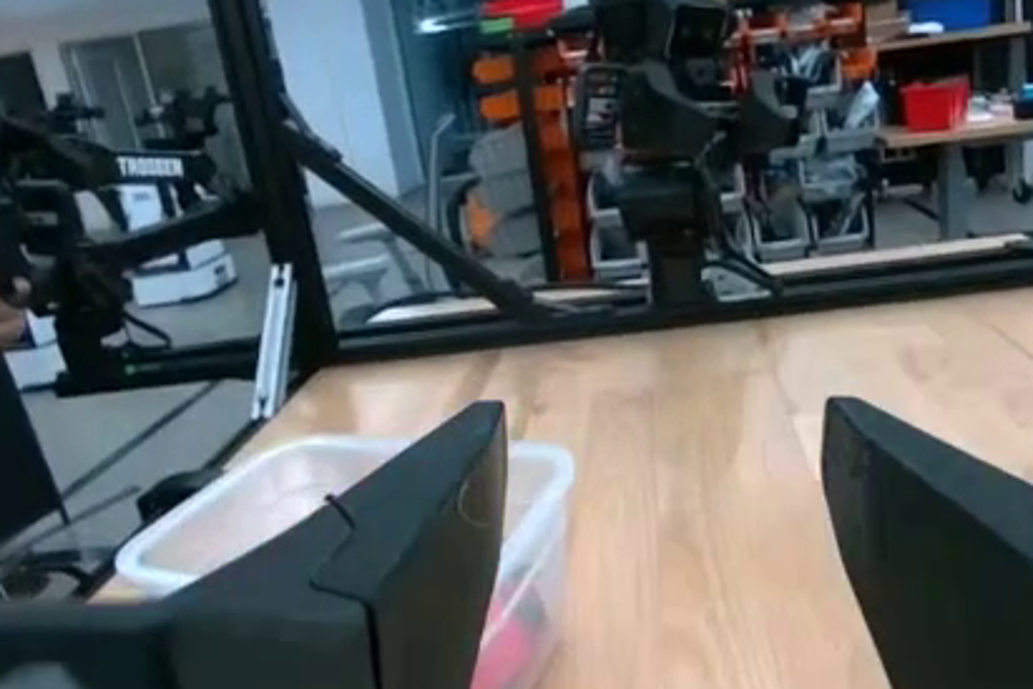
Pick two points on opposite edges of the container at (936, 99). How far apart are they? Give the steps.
Real size ≈ 17.5 cm
Opposite edges: (903, 104), (966, 104)
Apparent size = 966 - 903 = 63 px
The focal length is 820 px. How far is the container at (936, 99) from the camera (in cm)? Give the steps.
Depth = focal length × real size / apparent size = 820 × 17.5 / 63 = 227.8 cm
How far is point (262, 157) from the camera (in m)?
0.723
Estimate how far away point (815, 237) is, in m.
2.296
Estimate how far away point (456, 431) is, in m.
0.094
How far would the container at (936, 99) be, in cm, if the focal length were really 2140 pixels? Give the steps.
Depth = focal length × real size / apparent size = 2140 × 17.5 / 63 = 594.4 cm
